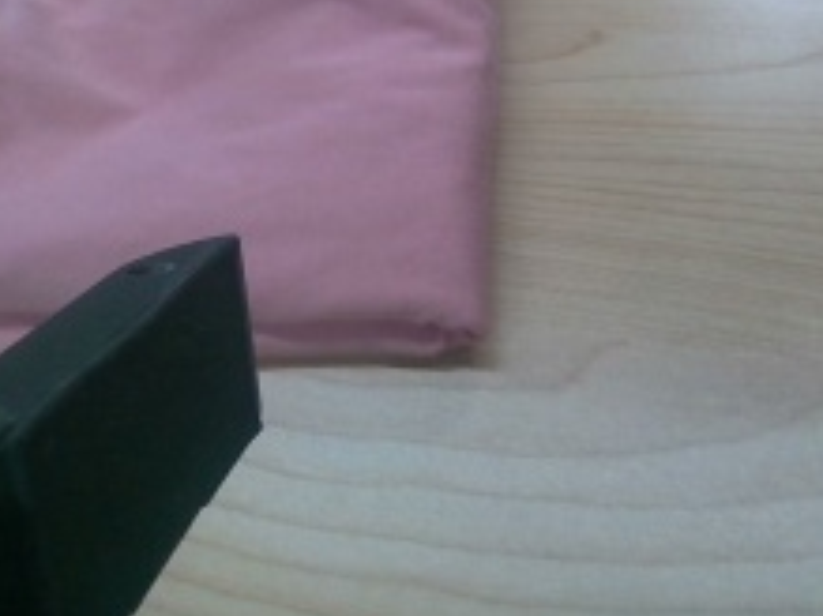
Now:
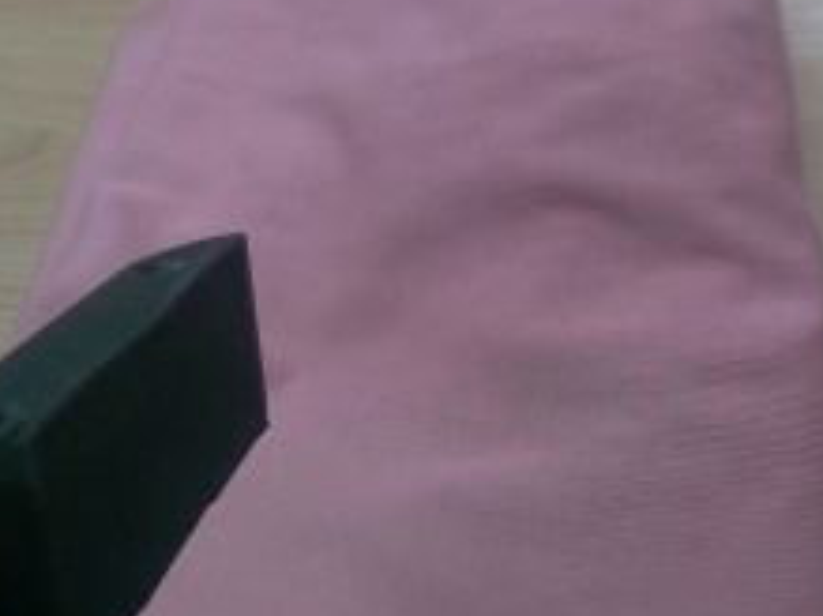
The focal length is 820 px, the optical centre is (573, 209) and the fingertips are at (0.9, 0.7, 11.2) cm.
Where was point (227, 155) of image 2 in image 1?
out of view
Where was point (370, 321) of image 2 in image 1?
[194, 75]
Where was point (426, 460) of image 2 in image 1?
[220, 137]
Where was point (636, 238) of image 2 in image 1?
[368, 16]
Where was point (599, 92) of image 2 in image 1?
out of view
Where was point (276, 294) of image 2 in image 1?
[133, 65]
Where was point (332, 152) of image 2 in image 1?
out of view
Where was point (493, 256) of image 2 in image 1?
[277, 29]
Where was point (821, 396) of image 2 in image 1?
[467, 98]
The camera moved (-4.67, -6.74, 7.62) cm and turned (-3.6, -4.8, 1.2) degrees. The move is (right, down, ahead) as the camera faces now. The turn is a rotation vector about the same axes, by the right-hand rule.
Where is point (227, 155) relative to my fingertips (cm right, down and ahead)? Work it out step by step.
Match in image 1: out of view, so can't triangulate
Estimated depth ≈ 16.1 cm
Right of the camera = (x - centre x) * depth / focal length = (227 - 573) * 16.1 / 820 = -6.8 cm
Down from the camera = (y - centre y) * depth / focal length = (155 - 209) * 16.1 / 820 = -1.1 cm
Offset = (right, down, depth) - fingertips = (-6.8, -1.1, 16.1) - (0.9, 0.7, 11.2) = (-7.7, -1.8, 4.9) cm
Would the fingertips close on that exact spot? no
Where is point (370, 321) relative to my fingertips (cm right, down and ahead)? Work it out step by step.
Match in image 1: (194, 75)
Lens distortion: small
Corrected for the turn = (194, 75) rotated by (3.6, 4.8, -1.2) degrees = (267, 34)
Disparity in y = 34 - 321 = -287 px
Pixels from centre = 34 - 209 = -175 px
Depth = (focal length * move down - pixels from centre * move ahead) / disparity = (820 * (-6.74) - (-175) * 7.62) / (-287) = (-5526.8 - (-1333.5)) / (-287) = -4193.3 / (-287) = 14.6 cm
Right of the camera = (x - centre x) * depth / focal length = (370 - 573) * 14.6 / 820 = -3.6 cm
Down from the camera = (y - centre y) * depth / focal length = (321 - 209) * 14.6 / 820 = 2.0 cm
Offset = (right, down, depth) - fingertips = (-3.6, 2.0, 14.6) - (0.9, 0.7, 11.2) = (-4.5, 1.3, 3.4) cm
Would the fingertips close on that exact spot? no
